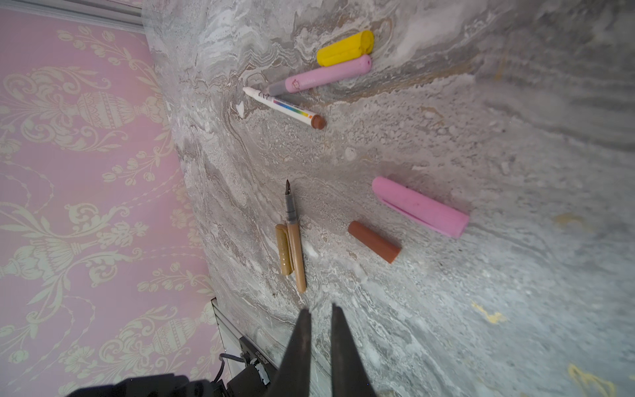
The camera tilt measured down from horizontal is 41°.
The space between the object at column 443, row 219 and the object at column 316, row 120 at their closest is 6 centimeters.
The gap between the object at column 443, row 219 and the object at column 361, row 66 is 6 centimeters.
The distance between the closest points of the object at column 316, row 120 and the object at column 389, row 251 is 7 centimeters.
